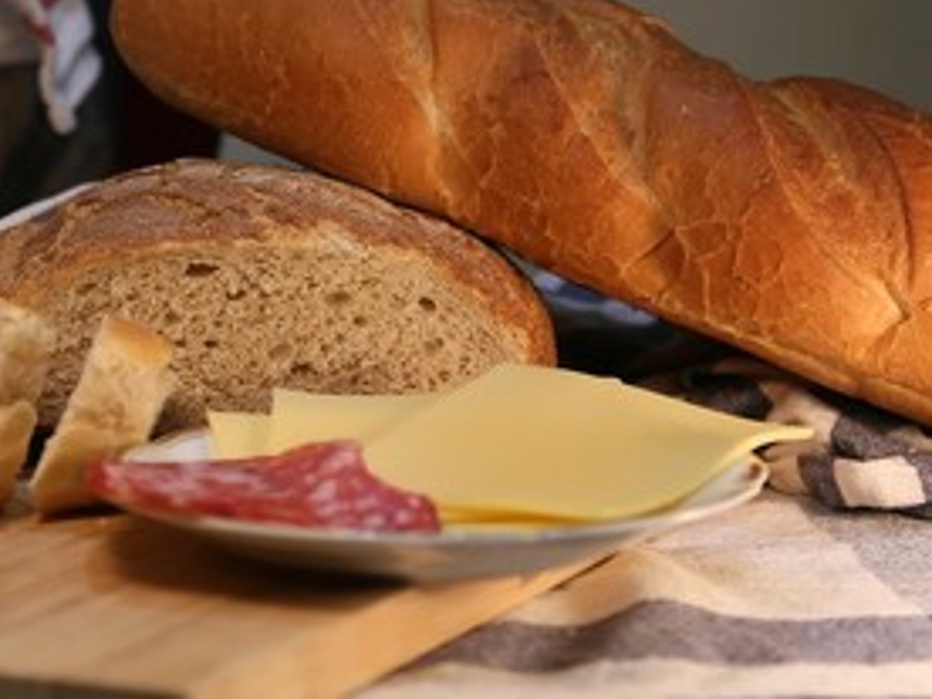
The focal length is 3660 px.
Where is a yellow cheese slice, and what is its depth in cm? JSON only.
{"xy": [562, 447], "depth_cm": 98.9}
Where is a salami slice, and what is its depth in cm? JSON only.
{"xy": [271, 491], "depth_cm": 94.4}
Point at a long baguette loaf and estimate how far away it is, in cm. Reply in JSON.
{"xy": [619, 163], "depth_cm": 118.0}
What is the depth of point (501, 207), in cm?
119.3
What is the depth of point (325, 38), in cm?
121.6
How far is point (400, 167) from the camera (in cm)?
120.6
